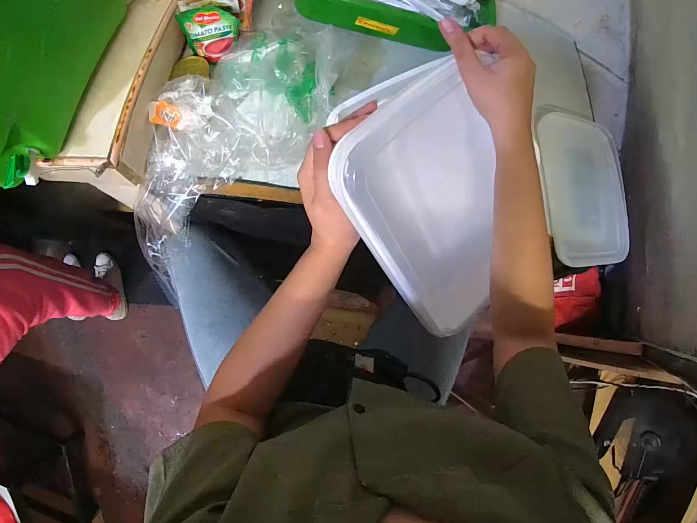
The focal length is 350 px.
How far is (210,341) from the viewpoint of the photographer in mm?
518

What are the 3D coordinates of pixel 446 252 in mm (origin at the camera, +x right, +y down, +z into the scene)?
(130, -12, 445)

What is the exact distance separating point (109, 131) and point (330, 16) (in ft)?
1.333

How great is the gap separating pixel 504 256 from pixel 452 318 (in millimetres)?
181

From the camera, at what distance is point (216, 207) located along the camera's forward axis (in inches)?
21.81

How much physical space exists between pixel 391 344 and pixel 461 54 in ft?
1.665

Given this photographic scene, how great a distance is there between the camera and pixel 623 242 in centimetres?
58.6

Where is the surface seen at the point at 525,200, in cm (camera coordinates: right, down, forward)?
(17.5, -6.1, 30.7)

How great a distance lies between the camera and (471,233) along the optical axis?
455mm

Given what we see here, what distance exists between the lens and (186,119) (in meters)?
0.436

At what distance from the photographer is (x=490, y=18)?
0.473 meters

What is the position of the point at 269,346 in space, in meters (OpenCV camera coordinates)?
(-0.083, 0.090, 0.349)

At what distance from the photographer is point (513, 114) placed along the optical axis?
0.270 m

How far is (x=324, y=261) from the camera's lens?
1.125 feet

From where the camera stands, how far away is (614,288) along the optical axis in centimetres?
131.4

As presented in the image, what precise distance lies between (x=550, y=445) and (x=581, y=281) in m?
1.393
